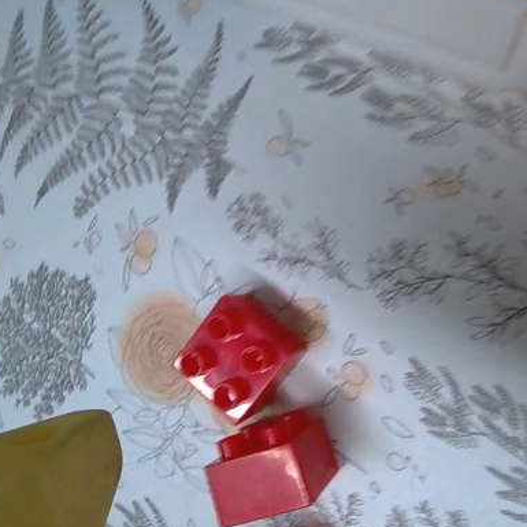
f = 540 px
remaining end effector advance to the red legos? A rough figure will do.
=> Close to 7 centimetres.
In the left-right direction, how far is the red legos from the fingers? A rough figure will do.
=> 3 centimetres to the left, roughly.
